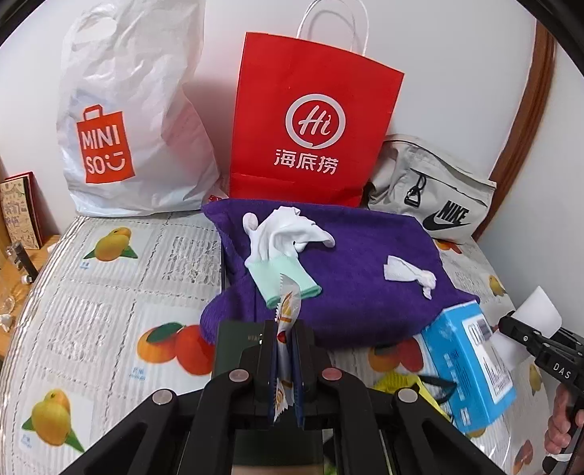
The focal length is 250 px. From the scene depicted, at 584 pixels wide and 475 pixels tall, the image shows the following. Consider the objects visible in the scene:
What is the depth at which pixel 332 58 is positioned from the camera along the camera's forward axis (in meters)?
0.262

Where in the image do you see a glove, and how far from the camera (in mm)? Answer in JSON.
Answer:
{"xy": [279, 242], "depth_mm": 307}

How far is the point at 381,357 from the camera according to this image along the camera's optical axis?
24.1 centimetres

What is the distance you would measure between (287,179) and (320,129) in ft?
0.313

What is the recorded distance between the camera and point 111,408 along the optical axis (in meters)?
0.133

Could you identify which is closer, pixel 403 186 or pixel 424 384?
pixel 424 384

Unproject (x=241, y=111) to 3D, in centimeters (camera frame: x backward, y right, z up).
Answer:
(-30.6, -6.7, 17.7)

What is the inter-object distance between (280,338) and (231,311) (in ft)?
0.414

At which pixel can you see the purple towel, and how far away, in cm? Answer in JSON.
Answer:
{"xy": [351, 274], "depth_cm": 32.4}

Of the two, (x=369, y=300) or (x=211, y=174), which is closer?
(x=369, y=300)

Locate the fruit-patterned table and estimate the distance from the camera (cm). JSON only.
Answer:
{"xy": [99, 306], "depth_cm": 20.4}

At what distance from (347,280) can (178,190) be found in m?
0.260

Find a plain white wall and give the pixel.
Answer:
(447, 46)

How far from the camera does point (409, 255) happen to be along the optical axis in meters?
0.380

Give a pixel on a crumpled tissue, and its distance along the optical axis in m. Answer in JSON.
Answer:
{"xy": [409, 274], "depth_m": 0.336}

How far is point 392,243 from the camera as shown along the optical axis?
1.314 ft

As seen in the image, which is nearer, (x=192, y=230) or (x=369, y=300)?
(x=369, y=300)

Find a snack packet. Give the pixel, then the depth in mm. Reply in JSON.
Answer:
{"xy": [283, 350], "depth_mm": 94}

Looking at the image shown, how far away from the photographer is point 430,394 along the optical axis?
0.654 ft

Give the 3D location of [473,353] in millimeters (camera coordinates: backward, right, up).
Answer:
(-199, 209, -123)

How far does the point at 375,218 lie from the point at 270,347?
0.364m

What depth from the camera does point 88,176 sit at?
0.238m

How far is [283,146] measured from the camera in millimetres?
344
